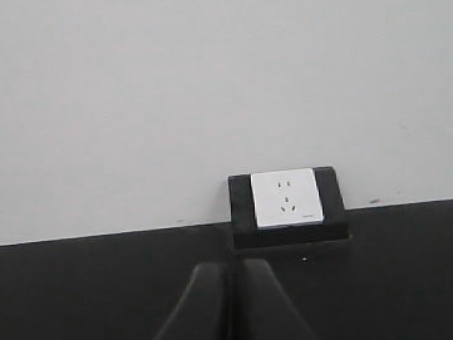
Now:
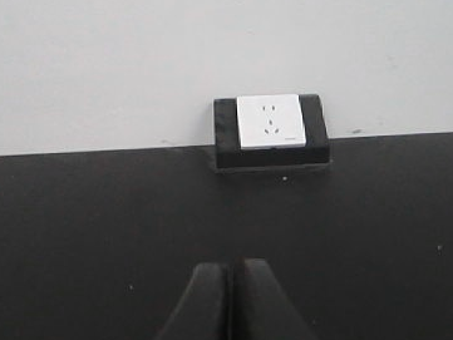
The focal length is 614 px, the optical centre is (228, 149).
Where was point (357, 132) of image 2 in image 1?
[374, 202]
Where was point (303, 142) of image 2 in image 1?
[320, 219]
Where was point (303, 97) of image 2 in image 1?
[317, 170]
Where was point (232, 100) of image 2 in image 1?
[246, 178]
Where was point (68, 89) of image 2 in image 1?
[82, 175]
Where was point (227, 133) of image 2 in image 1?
[243, 212]
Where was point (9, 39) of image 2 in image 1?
[23, 129]
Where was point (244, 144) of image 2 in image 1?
[260, 224]
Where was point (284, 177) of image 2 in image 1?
[303, 257]
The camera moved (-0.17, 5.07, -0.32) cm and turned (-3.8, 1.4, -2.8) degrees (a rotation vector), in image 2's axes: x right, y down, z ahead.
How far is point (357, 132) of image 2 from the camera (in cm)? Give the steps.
In image 1: (374, 202)
Lens distortion: small
With the camera's turn undone = (374, 202) rotated by (3.8, -1.4, 2.8) degrees = (356, 168)
Shift in y = 168 − 132 = 36 px
Pixels from centre = 168 − 149 = 19 px
Depth = (focal length × move down − pixels from centre × move ahead) / shift = (614 × 5.07 − 19 × (-0.32)) / 36 = (3112.98 − (-6.08)) / 36 = 3119.06 / 36 = 86.6 cm
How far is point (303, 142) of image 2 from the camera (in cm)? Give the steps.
In image 1: (320, 219)
Lens distortion: small
With the camera's turn undone = (320, 219) rotated by (3.8, -1.4, 2.8) degrees = (302, 182)
Shift in y = 182 − 142 = 40 px
Pixels from centre = 182 − 149 = 33 px
Depth = (focal length × move down − pixels from centre × move ahead) / shift = (614 × 5.07 − 33 × (-0.32)) / 40 = (3112.98 − (-10.56)) / 40 = 3123.54 / 40 = 78.1 cm
